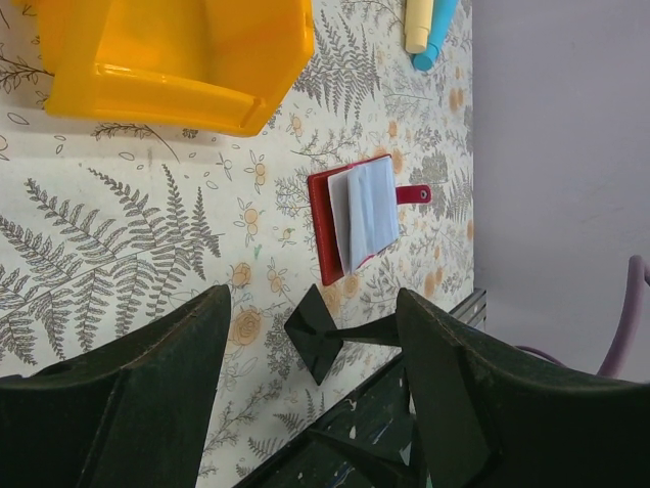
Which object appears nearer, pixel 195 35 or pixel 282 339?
pixel 195 35

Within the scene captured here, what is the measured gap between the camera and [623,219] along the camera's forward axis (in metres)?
0.682

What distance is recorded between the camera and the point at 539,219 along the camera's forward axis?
0.757m

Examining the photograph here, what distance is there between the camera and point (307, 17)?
0.713 feet

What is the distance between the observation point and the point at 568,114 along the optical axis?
2.310 feet

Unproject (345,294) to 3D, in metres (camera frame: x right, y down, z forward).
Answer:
(0.021, 0.051, 0.409)

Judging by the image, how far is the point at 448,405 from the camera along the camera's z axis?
0.301ft

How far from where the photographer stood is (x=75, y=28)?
142 mm

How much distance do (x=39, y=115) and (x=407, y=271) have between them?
1.428 feet

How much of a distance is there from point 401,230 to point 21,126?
0.409 metres

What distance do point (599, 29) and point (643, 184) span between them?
0.877 feet

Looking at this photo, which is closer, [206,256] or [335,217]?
[206,256]

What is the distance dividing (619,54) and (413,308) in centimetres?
77.2

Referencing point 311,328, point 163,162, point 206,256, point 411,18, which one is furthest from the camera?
point 411,18

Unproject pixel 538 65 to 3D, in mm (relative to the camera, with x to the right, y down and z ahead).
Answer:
(382, -319, 720)

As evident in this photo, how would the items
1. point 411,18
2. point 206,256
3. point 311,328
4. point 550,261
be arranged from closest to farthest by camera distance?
1. point 206,256
2. point 311,328
3. point 411,18
4. point 550,261

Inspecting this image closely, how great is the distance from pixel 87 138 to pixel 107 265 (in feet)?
0.218

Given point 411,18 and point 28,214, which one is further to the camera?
point 411,18

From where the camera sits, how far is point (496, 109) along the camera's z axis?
30.20 inches

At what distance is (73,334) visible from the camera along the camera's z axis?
7.82 inches

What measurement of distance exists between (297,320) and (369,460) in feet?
0.400

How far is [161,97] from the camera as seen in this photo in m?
0.191

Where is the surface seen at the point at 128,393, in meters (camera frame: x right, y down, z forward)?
(-0.034, 0.026, 0.068)
